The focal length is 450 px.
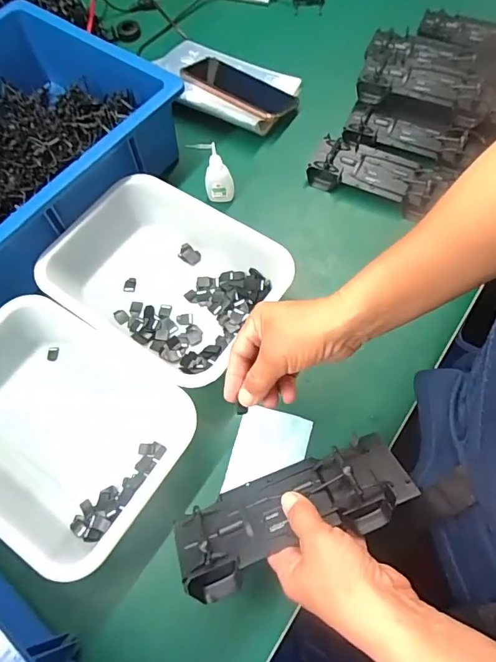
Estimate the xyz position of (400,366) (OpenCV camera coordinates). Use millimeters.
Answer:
(160, 38, 476)

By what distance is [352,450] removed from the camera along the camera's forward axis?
400mm

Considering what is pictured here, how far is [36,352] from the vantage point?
20.32 inches

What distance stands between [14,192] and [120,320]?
0.175m

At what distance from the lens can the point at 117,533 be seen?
385 mm

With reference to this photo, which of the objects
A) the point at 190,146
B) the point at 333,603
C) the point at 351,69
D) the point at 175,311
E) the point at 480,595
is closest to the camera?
the point at 333,603

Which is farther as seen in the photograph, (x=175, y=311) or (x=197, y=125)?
(x=197, y=125)

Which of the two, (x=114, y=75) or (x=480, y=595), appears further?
(x=114, y=75)

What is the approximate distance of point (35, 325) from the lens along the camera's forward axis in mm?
502

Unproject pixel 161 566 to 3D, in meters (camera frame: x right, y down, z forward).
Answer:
(-0.080, 0.217, 0.420)

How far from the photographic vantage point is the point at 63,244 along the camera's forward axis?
514mm

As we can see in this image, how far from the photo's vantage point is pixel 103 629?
1.337 ft

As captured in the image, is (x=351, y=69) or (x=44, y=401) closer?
(x=44, y=401)

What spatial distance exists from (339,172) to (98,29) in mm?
508

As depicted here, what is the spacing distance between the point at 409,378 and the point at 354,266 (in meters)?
0.151

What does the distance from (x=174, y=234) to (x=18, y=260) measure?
0.182m

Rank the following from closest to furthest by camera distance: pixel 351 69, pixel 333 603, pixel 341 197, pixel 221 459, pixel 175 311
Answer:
pixel 333 603 → pixel 221 459 → pixel 175 311 → pixel 341 197 → pixel 351 69

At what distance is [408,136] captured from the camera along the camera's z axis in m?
0.605

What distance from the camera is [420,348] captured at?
0.473 m

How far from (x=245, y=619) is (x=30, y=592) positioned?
0.198 metres

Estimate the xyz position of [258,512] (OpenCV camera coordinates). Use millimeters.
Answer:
(9, 150, 374)

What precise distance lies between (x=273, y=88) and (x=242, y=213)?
23.0cm

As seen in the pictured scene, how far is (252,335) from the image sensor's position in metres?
0.382
